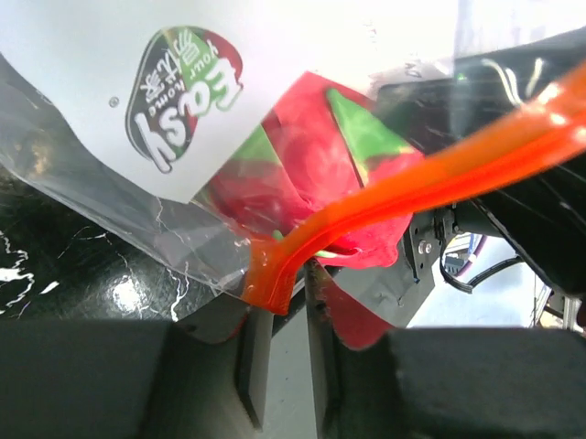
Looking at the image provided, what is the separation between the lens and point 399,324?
1.118 feet

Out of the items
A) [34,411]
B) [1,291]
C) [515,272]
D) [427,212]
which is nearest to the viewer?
[34,411]

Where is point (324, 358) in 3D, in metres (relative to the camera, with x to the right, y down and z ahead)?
(0.008, 0.034, 0.088)

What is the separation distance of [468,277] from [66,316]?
433 millimetres

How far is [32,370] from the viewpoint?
32 millimetres

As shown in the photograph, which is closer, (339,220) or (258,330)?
(339,220)

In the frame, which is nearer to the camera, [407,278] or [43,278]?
[43,278]

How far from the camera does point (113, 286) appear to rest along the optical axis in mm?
157

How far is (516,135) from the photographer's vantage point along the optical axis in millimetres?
72

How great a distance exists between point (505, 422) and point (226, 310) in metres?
0.07

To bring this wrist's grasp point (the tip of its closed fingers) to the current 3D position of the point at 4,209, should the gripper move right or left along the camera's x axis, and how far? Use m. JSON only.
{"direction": "left", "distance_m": 0.102}

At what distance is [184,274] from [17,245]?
0.230 ft

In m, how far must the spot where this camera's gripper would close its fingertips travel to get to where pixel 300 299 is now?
0.10

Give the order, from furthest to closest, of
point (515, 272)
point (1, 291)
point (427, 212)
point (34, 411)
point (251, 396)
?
point (515, 272), point (427, 212), point (1, 291), point (251, 396), point (34, 411)

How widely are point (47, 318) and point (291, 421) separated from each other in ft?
0.58

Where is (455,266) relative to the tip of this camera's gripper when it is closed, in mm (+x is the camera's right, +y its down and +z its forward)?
(190, 32, 265)

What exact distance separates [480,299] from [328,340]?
0.50m

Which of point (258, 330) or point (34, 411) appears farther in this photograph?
point (258, 330)

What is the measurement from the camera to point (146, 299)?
168mm

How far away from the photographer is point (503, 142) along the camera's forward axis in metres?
0.07

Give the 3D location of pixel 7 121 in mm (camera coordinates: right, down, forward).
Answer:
(-96, -34, 118)

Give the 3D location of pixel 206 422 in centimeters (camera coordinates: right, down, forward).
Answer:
(-1.5, 3.5, 6.2)

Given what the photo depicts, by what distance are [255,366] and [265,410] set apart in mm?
153

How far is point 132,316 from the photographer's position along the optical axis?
0.17 m

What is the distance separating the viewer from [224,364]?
0.206 ft

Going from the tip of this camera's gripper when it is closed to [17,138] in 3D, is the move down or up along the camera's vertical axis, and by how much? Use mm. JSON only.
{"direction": "up", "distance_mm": 48}

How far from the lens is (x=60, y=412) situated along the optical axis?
3.0cm
